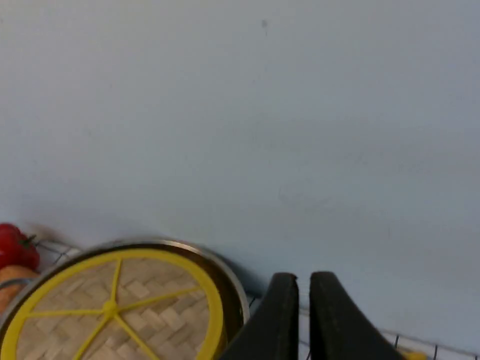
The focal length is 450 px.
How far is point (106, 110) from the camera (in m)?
0.463
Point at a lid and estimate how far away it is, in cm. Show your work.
Location: (130, 305)
Edges: (21, 304), (221, 304)
Size in pixels = 221 - 21 = 200 px
Real size ≈ 20.3 cm
Distance from the camera = focal length × real size / size in pixels = 450 × 20.3 / 200 = 45.7 cm
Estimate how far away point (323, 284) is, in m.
0.107
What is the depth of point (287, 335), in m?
0.089
